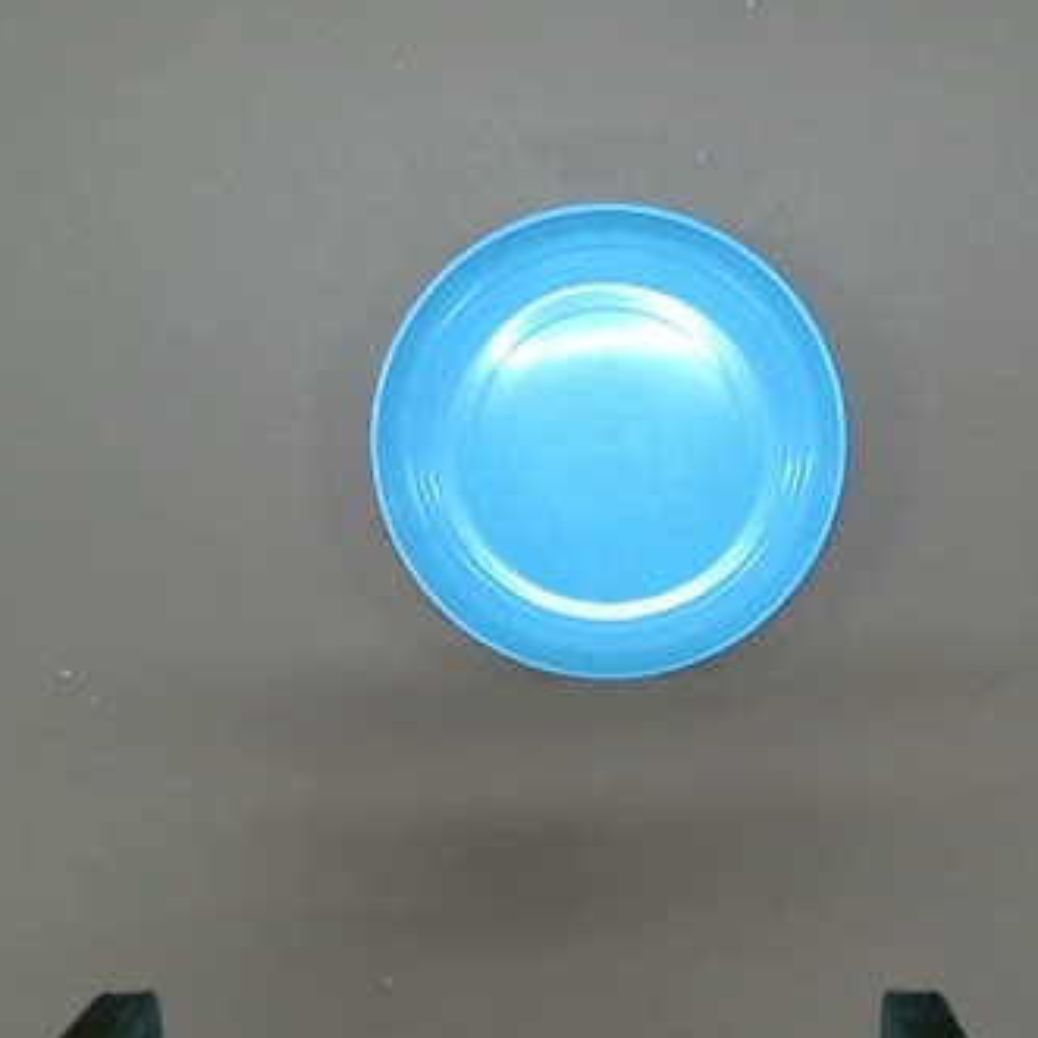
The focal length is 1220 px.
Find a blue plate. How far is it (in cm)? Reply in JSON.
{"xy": [609, 396], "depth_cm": 52.0}
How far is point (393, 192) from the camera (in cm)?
51.7
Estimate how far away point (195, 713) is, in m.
0.54
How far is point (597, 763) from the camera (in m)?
0.55
